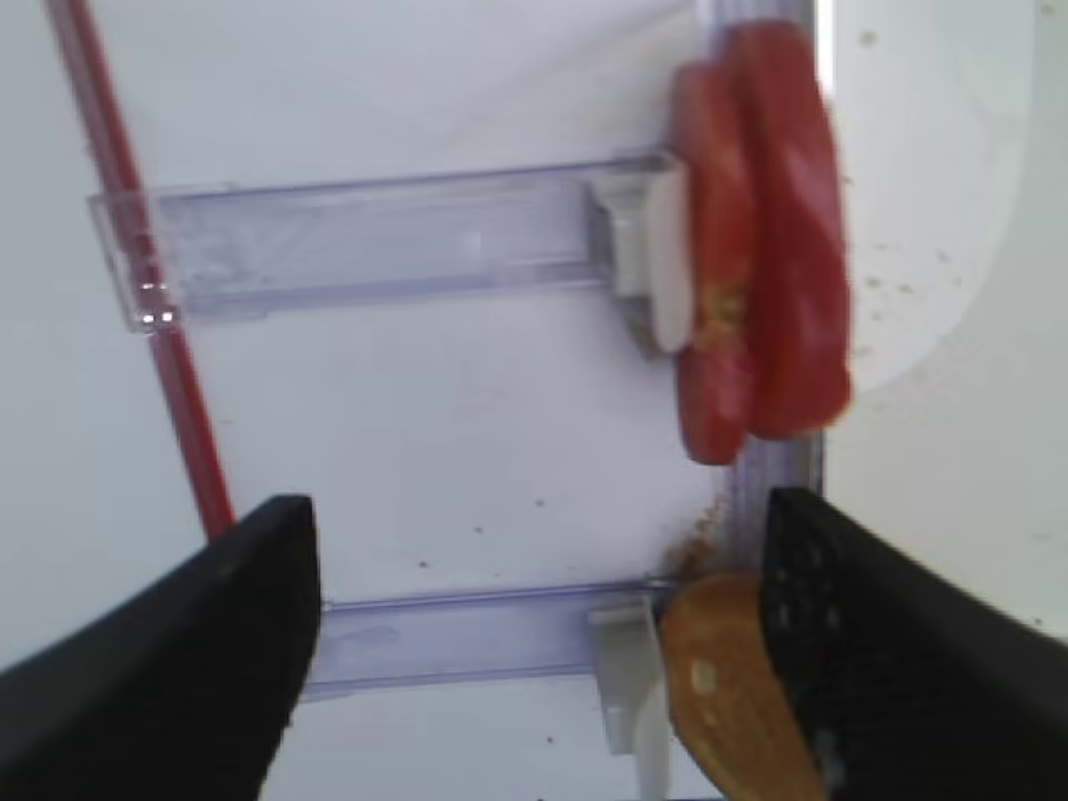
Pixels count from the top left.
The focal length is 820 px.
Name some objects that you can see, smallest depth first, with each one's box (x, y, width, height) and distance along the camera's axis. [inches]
red plastic part: [48, 0, 186, 539], 8.3 in
clear plastic bar: [93, 155, 566, 174], 9.1 in
orange round object: [659, 574, 169, 227], 9.7 in

